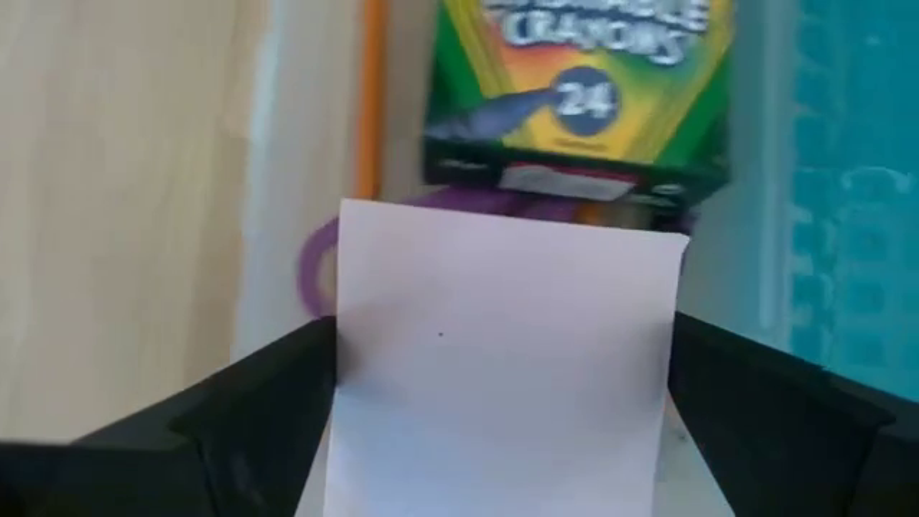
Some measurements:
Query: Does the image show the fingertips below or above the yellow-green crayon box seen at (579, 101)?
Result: The fingertips appear below the yellow-green crayon box seen at (579, 101) in the image.
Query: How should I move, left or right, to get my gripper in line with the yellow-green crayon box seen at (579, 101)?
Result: Right, judging by the image.
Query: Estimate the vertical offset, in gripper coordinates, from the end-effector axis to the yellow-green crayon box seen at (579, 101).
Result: Move the gripper 52 mm up.
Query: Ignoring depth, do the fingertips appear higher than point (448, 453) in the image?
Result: Yes.
